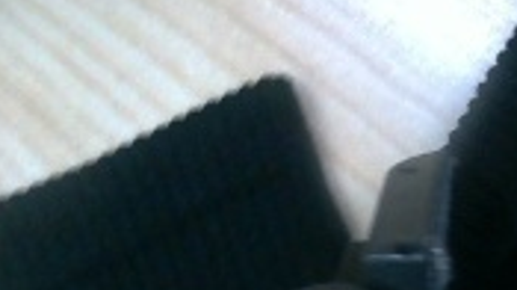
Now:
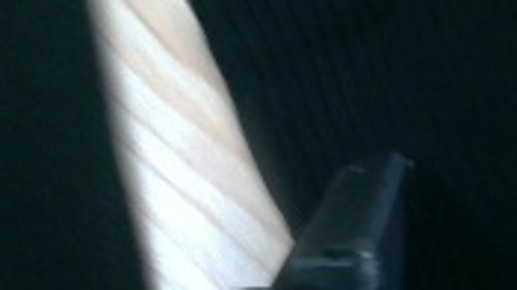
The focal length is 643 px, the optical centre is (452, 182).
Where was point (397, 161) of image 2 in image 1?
moved
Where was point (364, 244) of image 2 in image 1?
on the gripper
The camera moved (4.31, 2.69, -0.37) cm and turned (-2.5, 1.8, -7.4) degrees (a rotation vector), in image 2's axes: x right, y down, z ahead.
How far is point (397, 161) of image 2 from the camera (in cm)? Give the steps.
Same point in image 1: it moved, so can't triangulate
Estimated depth ≈ 9.7 cm
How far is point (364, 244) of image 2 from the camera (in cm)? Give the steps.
Same point in image 1: it moves with the camera, so can't triangulate
Estimated depth ≈ 7.3 cm
